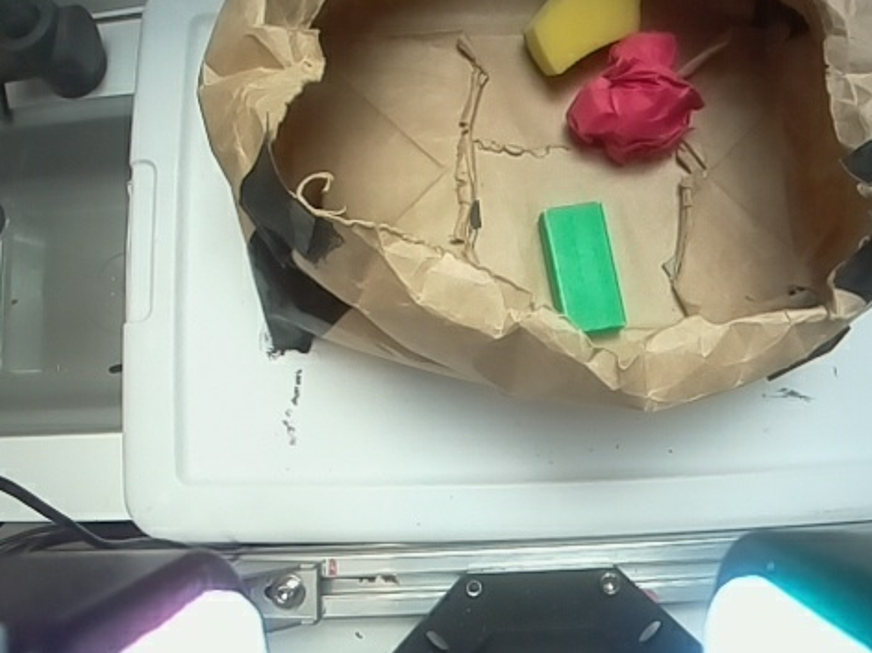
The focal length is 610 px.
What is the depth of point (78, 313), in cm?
34.8
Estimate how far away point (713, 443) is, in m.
0.291
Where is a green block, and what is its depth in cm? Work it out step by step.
Location: (578, 254)
Opposite edges: (569, 206), (594, 331)
Span in the image = sqrt((594 - 569)^2 + (331 - 206)^2) = 127 px
Real span ≈ 6.1 cm
Depth = focal length * real span / span in the image = 610 * 6.1 / 127 = 29.3 cm
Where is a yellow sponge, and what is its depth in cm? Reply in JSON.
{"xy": [591, 13], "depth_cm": 28.0}
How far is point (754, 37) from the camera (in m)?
0.300
